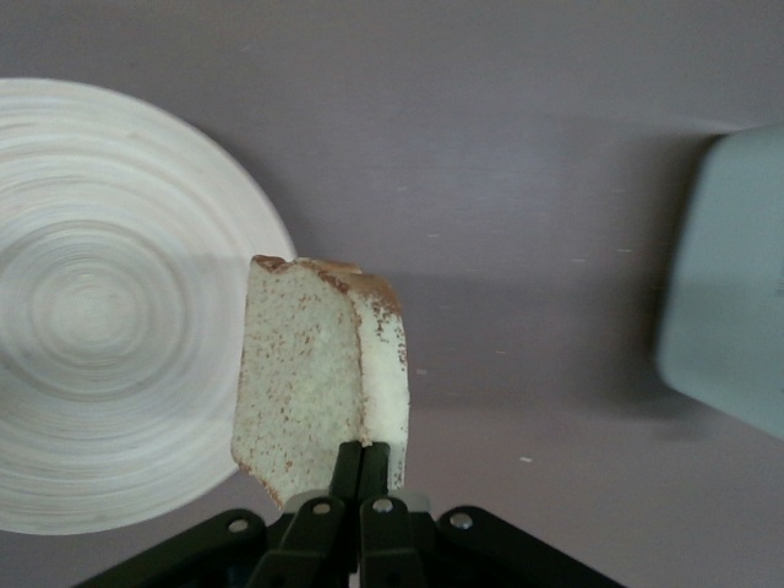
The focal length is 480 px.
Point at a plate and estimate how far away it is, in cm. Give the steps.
Pixel: (98, 306)
Endpoints: (148, 105), (148, 518)
Size in pixels = 518 - 105 = 413 px
Actual size ≈ 29.4 cm
Depth = focal length * actual size / size in pixels = 480 * 29.4 / 413 = 34.2 cm
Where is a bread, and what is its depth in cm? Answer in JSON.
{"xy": [312, 368], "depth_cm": 17.0}
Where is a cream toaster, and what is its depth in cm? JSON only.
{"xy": [736, 306], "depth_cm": 37.0}
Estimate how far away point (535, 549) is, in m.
0.098
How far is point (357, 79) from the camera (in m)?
0.358
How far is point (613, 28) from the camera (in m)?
0.395
